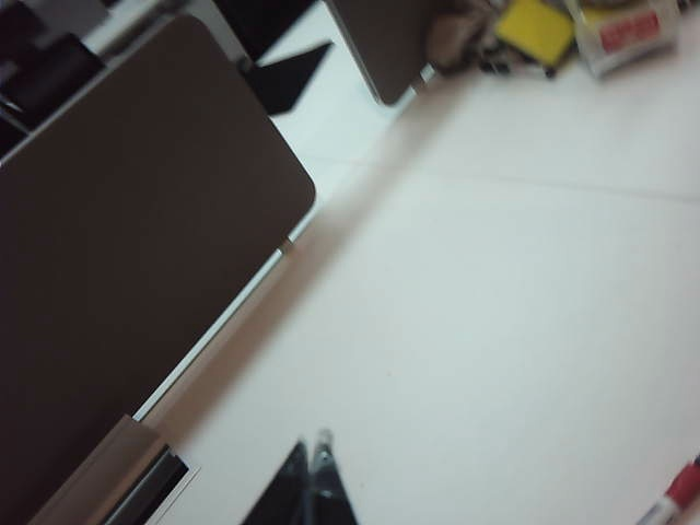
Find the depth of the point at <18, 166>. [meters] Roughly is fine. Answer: I'd estimate 0.50 m.
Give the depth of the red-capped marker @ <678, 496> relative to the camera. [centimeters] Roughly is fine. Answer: Close to 35 cm.
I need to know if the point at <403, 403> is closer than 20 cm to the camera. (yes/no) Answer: No.
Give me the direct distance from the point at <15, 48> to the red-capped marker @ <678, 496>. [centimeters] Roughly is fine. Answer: roughly 287 cm
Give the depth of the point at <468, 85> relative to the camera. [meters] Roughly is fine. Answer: It's 0.87 m away.
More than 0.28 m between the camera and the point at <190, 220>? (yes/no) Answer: Yes.
